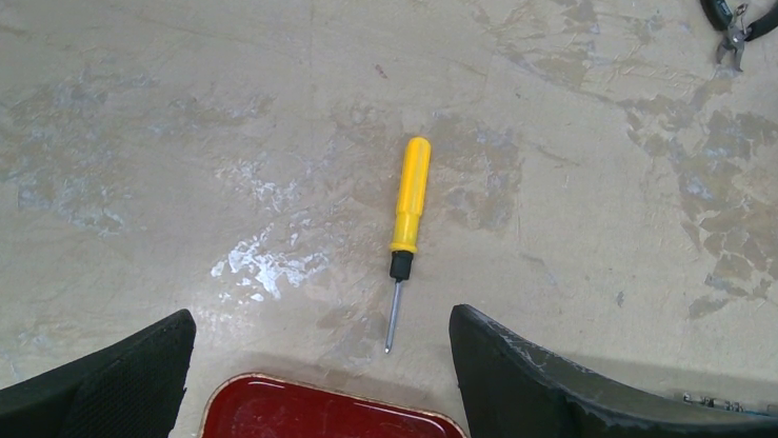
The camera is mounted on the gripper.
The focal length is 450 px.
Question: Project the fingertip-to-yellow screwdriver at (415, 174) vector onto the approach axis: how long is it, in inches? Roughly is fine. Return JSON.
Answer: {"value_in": 6}

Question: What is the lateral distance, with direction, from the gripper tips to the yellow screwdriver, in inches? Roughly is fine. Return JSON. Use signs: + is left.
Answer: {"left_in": -2}

